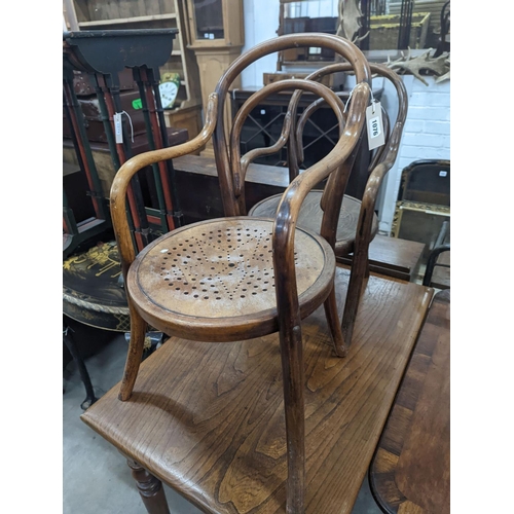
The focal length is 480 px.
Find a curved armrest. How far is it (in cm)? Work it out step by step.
Pixel: (143, 162)
Edge pixels: (114, 232), (215, 93)
Apparent span = √((215 − 114)² + (232 − 93)²) = 172 px
Real span ≈ 27.4 cm
Depth = focal length × real span / apparent span = 480 × 27.4 / 172 = 76.5 cm
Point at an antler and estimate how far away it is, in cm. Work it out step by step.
Pixel: (423, 65)
Edge pixels: (387, 63), (448, 67)
Apparent span = √((448 − 387)² + (67 − 63)²) = 61 px
Real span ≈ 22.2 cm
Depth = focal length × real span / apparent span = 480 × 22.2 / 61 = 174.7 cm
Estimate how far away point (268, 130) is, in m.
2.072
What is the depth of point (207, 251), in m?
0.819
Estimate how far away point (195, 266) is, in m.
0.776
